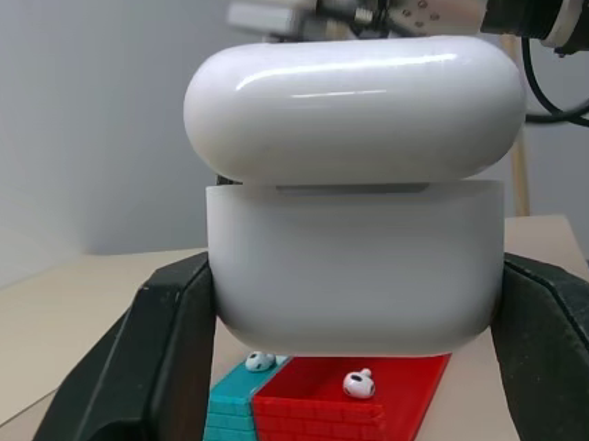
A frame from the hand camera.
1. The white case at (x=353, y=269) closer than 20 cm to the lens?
yes
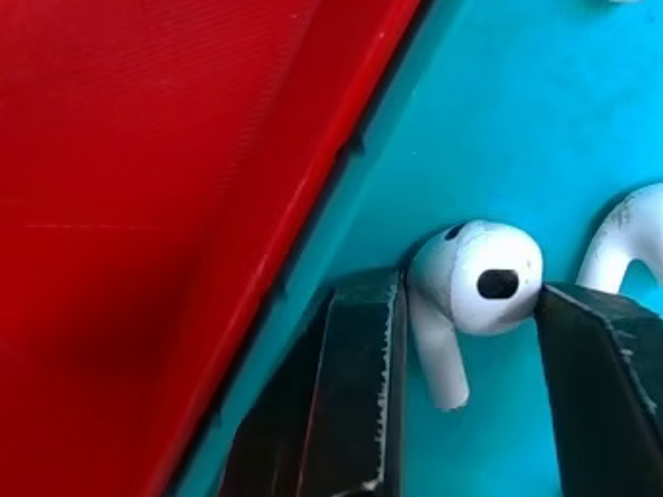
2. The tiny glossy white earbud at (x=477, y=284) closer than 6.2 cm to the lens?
no
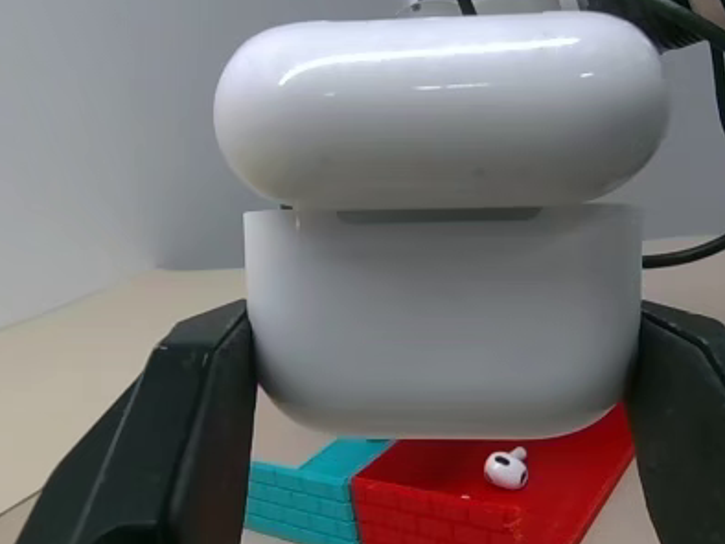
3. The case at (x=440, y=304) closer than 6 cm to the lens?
no
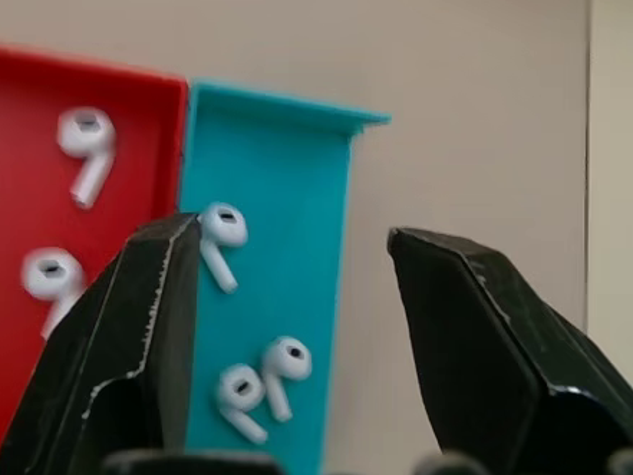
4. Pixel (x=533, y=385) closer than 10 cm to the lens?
yes
